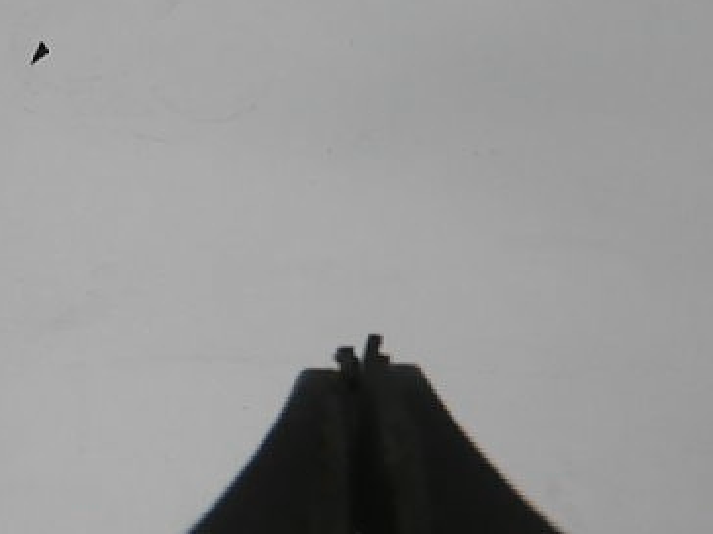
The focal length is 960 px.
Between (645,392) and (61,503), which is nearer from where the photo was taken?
(61,503)

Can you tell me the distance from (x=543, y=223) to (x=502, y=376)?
0.063 meters

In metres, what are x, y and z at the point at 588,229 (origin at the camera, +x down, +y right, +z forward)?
(-0.014, 0.086, 0.358)

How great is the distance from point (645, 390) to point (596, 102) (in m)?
0.118

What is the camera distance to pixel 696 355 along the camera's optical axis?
0.340 meters

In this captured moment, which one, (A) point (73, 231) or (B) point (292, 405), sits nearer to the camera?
(B) point (292, 405)

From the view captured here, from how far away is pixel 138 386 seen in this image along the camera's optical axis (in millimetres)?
320

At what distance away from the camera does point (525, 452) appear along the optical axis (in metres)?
0.321

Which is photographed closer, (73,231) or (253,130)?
(73,231)

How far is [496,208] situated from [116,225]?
0.139 metres

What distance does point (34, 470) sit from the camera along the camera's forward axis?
306 millimetres

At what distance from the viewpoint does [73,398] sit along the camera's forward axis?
1.039 feet

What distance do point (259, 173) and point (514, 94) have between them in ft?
0.352

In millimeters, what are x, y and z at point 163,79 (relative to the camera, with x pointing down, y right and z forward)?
(-73, -75, 370)

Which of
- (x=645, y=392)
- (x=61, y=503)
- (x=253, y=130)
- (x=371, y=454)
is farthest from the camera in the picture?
(x=253, y=130)

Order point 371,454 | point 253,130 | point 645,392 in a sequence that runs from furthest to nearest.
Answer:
point 253,130
point 645,392
point 371,454

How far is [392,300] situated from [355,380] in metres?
0.211

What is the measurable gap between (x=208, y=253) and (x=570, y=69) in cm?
16.5

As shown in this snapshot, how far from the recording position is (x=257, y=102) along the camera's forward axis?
36.9cm

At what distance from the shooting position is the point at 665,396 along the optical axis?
33.3 centimetres

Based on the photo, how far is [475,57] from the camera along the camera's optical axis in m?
0.387

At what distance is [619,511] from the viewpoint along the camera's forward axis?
316 millimetres

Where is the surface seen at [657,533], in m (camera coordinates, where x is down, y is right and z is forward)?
(0.085, 0.096, 0.314)
